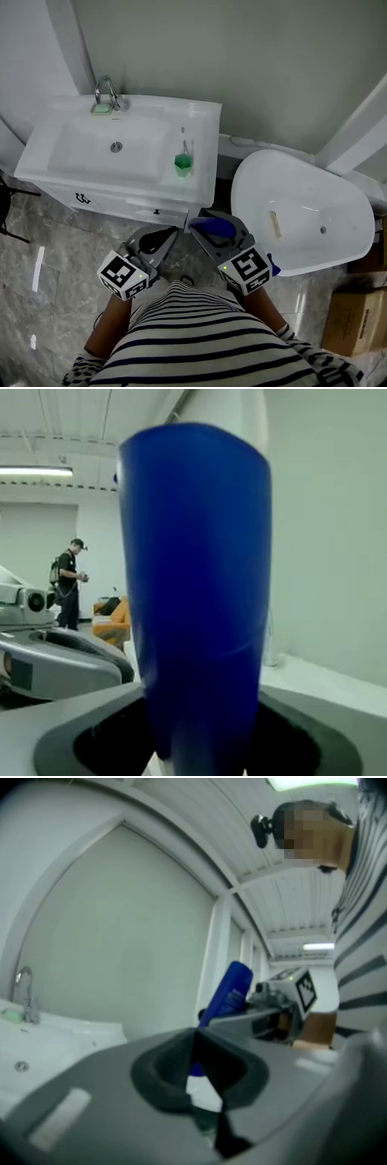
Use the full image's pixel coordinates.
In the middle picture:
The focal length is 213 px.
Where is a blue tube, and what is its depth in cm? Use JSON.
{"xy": [196, 623], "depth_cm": 5.8}
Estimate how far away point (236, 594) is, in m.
0.059
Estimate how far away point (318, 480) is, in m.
0.793
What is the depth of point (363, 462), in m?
0.613
